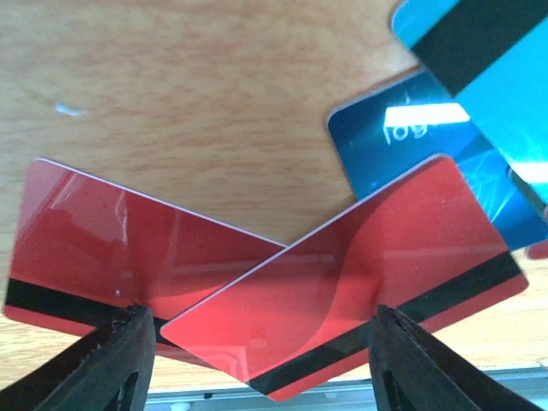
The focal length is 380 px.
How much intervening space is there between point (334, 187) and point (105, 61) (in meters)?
0.049

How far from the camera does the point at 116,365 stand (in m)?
0.078

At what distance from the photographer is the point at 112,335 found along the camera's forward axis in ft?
0.253

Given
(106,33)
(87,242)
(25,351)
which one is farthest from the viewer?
(25,351)

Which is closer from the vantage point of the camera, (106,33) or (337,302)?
(106,33)

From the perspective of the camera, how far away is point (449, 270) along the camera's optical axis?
0.095 metres

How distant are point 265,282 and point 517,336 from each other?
0.266ft

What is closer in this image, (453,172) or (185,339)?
(453,172)

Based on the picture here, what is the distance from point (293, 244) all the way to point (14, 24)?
0.219 feet

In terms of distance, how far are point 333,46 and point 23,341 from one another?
4.40 inches

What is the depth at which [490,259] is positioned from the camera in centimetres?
9.4

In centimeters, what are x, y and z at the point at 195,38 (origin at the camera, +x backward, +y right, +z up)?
(-6.0, -1.3, 2.7)

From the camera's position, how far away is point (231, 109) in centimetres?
6.8

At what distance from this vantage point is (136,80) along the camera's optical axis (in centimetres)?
6.3

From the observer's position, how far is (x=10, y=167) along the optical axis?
7.1 cm

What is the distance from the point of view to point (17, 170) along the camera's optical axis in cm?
7.2

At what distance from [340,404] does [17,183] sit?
5.53 inches

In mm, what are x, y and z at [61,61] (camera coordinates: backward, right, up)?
(-60, -36, 24)

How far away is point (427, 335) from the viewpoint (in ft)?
0.258

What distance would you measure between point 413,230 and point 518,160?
0.082 ft

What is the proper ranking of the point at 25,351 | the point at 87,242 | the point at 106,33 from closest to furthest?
the point at 106,33 < the point at 87,242 < the point at 25,351

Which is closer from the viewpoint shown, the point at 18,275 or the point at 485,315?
the point at 18,275

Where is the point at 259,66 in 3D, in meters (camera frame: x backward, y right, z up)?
(-0.063, -0.002, 0.024)
